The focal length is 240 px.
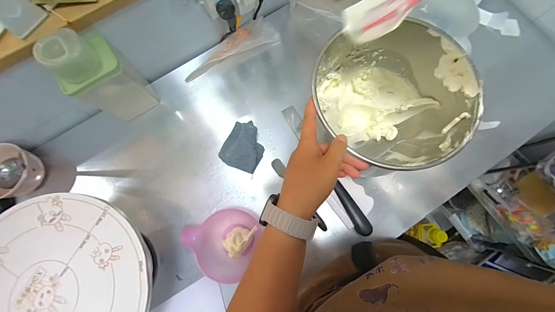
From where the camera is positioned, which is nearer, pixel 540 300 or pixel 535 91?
pixel 540 300

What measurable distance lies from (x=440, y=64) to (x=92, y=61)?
1.805 ft

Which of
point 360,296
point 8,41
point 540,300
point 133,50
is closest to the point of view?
point 540,300

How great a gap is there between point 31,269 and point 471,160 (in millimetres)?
1268

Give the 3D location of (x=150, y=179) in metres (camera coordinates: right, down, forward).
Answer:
(-0.282, 0.053, 0.524)

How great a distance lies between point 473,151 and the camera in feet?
2.98

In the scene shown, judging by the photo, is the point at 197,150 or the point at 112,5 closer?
the point at 112,5

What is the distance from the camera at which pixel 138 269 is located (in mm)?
342

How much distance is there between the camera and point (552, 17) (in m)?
0.56

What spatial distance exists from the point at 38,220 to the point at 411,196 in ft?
4.92

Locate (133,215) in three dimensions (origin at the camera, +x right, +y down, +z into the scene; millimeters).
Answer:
(-296, 122, 488)

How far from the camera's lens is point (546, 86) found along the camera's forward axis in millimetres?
646

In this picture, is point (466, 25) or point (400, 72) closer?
point (400, 72)

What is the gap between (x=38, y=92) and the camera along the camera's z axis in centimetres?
50.5

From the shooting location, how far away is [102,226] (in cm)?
36.1

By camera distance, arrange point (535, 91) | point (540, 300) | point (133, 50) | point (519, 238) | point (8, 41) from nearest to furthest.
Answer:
point (540, 300) < point (8, 41) < point (133, 50) < point (535, 91) < point (519, 238)

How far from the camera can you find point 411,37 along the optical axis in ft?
1.22

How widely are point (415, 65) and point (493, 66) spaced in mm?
531

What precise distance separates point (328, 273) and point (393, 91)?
14.88 inches

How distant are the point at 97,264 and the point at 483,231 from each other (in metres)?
1.24

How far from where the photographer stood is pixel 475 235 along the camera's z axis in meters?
0.97

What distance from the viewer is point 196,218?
0.50 m

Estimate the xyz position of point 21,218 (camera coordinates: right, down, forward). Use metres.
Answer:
(-0.384, 0.094, 0.355)
